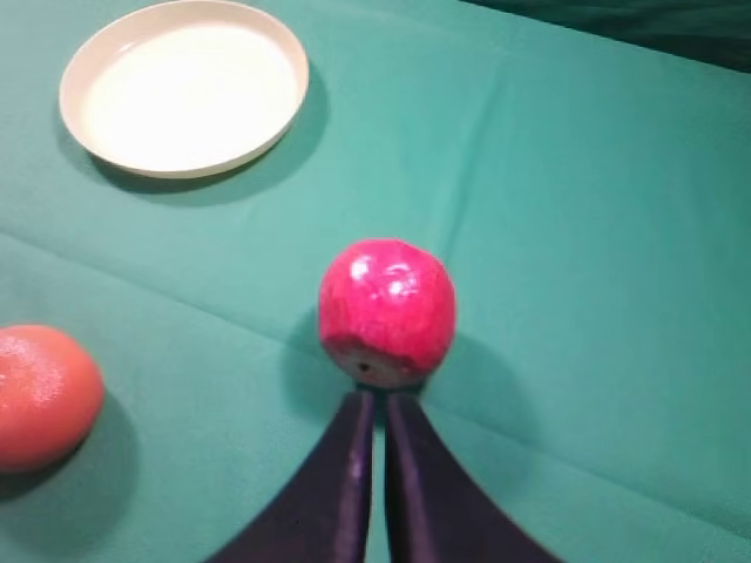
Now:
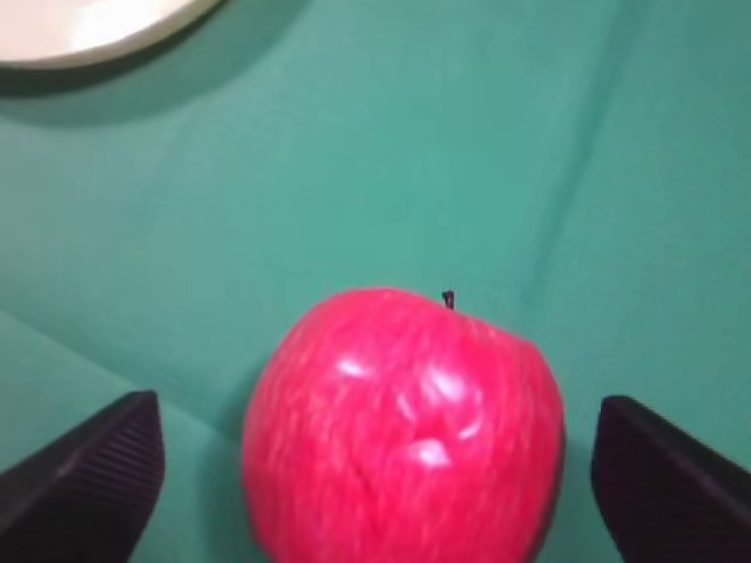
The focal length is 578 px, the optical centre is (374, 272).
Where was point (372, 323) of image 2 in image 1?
[371, 242]
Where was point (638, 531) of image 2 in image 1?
on the gripper
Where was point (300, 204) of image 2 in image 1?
[322, 236]
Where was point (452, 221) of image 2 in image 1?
hidden
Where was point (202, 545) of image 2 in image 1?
[282, 399]
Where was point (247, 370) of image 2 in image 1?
[300, 314]
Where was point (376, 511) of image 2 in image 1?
[379, 296]
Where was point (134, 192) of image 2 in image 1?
[233, 235]
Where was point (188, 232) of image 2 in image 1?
[264, 252]
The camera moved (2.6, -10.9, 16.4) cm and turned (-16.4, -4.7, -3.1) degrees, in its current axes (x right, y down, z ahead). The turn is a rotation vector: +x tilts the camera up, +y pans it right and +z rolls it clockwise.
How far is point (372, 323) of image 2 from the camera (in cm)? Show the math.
In image 1: (371, 242)
Lens distortion: small
Without the rotation = (371, 242) rotated by (16.4, 4.7, 3.1) degrees = (426, 70)
Parallax in y = 70 - 323 = -253 px
Pixels from centre = 70 - 272 = -202 px
Depth = (focal length * move down - pixels from centre * move ahead) / parallax = (578 * (-10.9) - (-202) * 16.4) / (-253) = (-6300.2 - (-3312.8)) / (-253) = -2987.4 / (-253) = 11.8 cm
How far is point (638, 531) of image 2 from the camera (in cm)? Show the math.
In image 1: it moves with the camera, so can't triangulate
Estimated depth: about 10.2 cm
